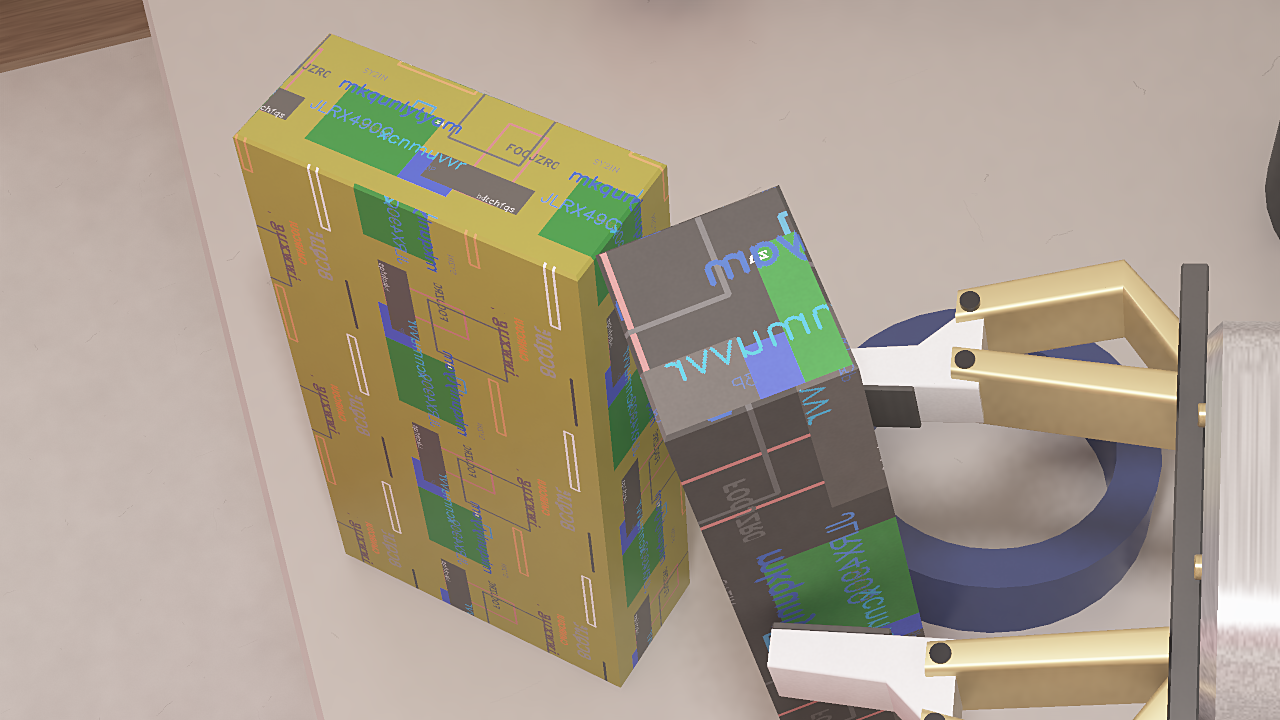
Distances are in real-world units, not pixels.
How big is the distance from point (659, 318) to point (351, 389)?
19.7cm

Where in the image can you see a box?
[766,426]

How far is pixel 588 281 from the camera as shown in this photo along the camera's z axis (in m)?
0.504

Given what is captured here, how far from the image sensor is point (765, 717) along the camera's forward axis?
0.631 metres

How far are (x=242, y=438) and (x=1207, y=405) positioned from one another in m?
1.379

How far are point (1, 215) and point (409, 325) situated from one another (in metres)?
1.462

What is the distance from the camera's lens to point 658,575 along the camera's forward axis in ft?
2.065

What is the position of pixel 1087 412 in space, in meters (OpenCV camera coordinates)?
(0.097, 0.011, 0.483)

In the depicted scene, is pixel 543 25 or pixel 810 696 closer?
pixel 810 696

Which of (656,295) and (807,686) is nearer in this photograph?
(656,295)

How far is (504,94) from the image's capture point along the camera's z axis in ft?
2.592

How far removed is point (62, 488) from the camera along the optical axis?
1.740m

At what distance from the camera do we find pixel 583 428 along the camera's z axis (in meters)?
0.543

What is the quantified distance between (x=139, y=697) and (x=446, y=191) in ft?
3.883

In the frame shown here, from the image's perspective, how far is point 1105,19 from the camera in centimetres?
79.9

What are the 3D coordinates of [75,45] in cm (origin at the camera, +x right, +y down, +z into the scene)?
(-51.4, -28.6, 203.7)

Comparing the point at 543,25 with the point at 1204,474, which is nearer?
the point at 1204,474

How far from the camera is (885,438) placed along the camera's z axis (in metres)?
0.689
